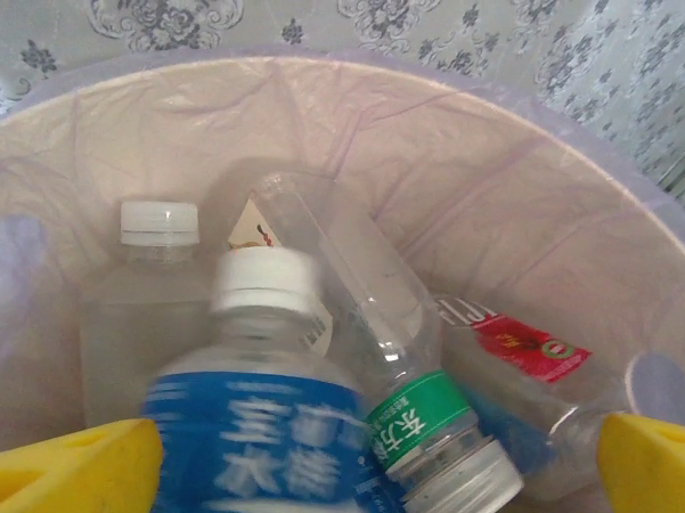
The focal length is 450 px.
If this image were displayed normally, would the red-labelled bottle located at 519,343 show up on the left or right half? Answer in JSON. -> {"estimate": "right"}
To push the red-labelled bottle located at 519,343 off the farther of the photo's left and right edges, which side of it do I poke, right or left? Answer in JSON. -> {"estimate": "right"}
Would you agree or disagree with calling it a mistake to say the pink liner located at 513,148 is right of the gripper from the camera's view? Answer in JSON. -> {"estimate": "disagree"}
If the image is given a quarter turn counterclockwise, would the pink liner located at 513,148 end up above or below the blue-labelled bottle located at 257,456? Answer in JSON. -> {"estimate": "above"}
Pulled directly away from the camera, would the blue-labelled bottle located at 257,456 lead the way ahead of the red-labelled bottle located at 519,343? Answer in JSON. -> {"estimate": "no"}
